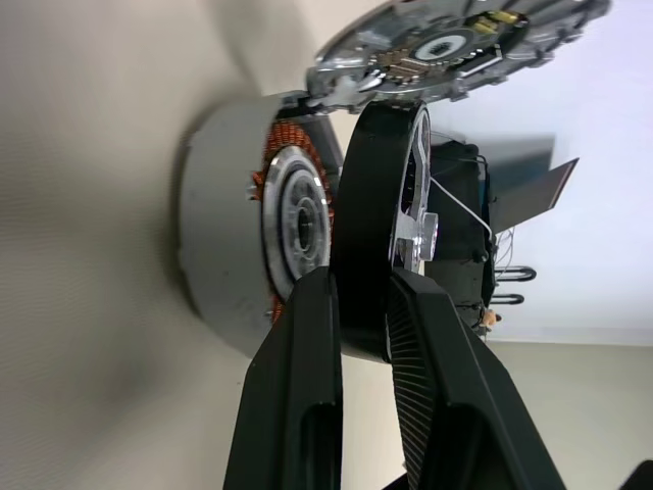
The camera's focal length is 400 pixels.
**Measure how much further back the surface at (320, 227) is relative to the surface at (6, 252). In inches, please. Reply in plain English.**
3.6 inches behind.

**Give me the depth of the surface at (112, 114). In inches, please. Reply in plain English.**
Roughly 3.7 inches.

**Please report the distance between the lens and the surface at (46, 382). In inches, please. Reply in plain English.**
It's 3.1 inches away.

**Is the surface at (58, 238) out past 1.3 inches from the camera? Answer yes or no.**
Yes

**The surface at (82, 263) is how far from the surface at (58, 238)? In inches, please. Reply in plain English.**
~0.3 inches

